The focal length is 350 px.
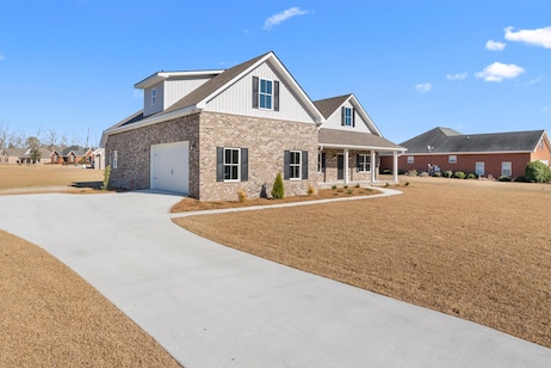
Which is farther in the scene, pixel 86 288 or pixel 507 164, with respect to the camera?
pixel 507 164

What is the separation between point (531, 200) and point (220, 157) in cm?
1547

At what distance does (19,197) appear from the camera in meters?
15.5

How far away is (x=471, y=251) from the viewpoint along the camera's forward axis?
7.88 m

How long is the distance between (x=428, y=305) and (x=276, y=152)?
1298 centimetres

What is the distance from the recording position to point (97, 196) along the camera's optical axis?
16540 millimetres

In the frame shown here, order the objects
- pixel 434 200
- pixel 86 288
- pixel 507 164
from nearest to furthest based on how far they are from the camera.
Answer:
pixel 86 288 → pixel 434 200 → pixel 507 164

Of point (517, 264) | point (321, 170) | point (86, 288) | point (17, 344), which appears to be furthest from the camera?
point (321, 170)

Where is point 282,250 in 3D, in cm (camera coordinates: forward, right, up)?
(787, 12, -143)

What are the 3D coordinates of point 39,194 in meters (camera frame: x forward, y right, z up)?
(17.07, -11.89, -0.48)

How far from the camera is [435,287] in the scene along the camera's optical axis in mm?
5805

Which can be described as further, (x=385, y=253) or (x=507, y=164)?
(x=507, y=164)

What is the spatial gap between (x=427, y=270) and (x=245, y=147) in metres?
11.0

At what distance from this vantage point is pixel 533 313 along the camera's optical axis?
492cm

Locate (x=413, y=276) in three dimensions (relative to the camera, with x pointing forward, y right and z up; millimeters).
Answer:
(6266, 2318, -1547)

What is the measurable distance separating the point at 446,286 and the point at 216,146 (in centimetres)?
1126

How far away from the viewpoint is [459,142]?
41875 millimetres

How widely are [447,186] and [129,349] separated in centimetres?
2577

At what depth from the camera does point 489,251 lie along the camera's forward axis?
7926 millimetres

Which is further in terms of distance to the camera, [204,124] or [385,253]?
[204,124]

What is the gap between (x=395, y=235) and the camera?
9233 millimetres

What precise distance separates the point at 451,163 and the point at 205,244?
39648mm

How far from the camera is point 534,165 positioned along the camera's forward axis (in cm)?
3404
